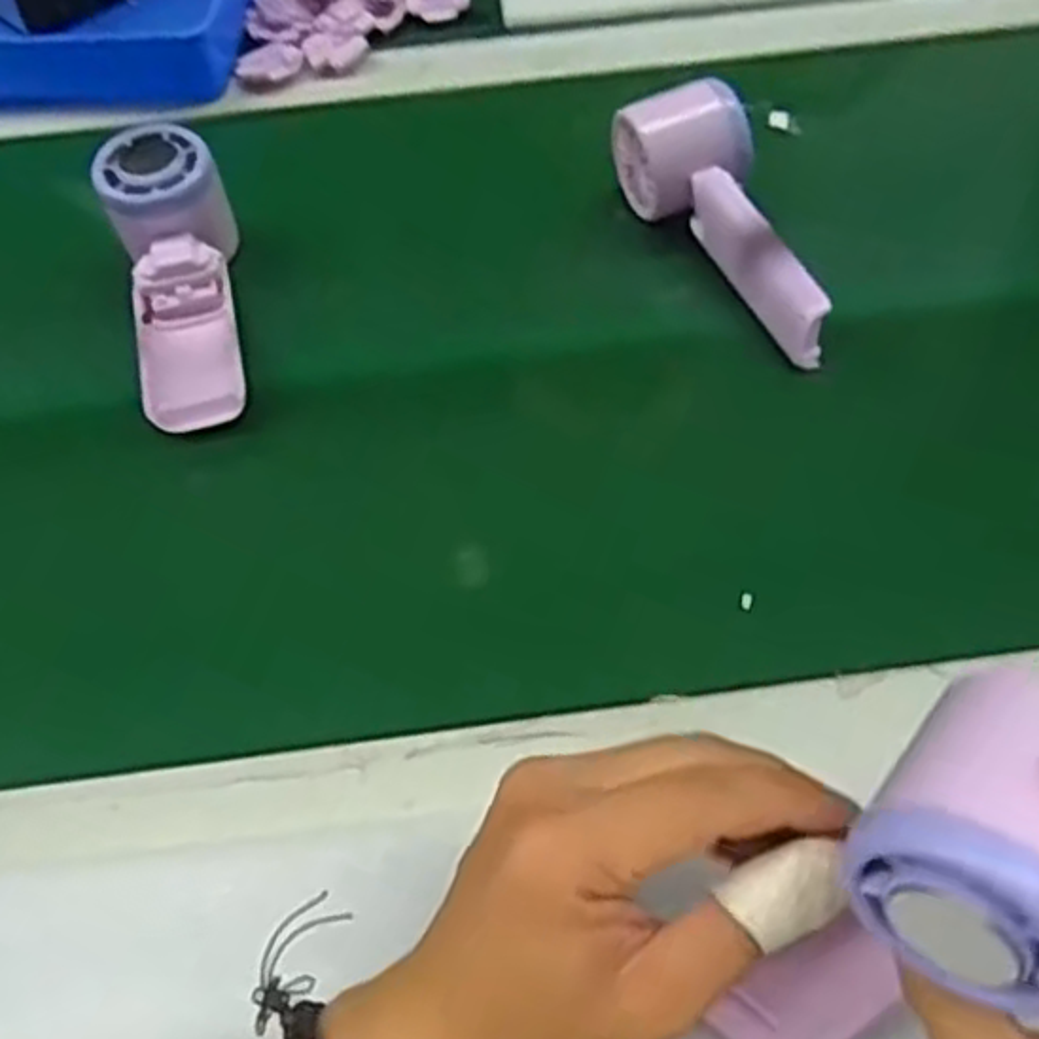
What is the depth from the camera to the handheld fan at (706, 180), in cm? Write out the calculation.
Opposite edges: (676, 86), (803, 370)
True size across the line of sight: about 14.8 cm
Size in the image = sqrt((803 - 676)^2 + (370 - 86)^2) = 311 px
Focal length: about 1120 px
Depth = focal length * true size / size in the image = 1120 * 14.8 / 311 = 53.3 cm
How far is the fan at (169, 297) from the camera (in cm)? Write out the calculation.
Opposite edges: (145, 124), (214, 429)
True size across the line of sight: about 14.9 cm
Size in the image = sqrt((214 - 145)^2 + (429 - 124)^2) = 313 px
Depth = focal length * true size / size in the image = 1120 * 14.9 / 313 = 53.3 cm
